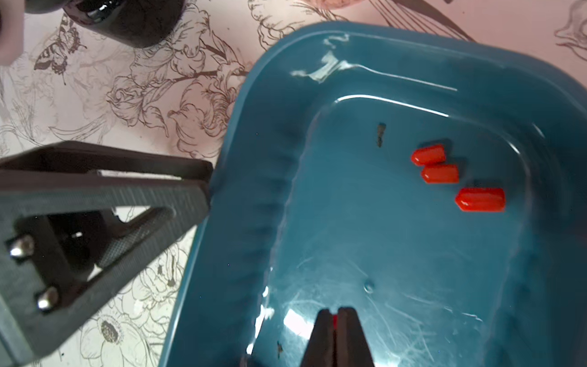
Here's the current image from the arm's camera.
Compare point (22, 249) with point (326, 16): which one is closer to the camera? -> point (22, 249)
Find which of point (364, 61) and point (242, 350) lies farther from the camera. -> point (242, 350)
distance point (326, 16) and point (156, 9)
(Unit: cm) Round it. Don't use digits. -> fifteen centimetres
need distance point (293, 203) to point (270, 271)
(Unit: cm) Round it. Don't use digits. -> five centimetres
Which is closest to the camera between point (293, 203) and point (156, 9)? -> point (293, 203)
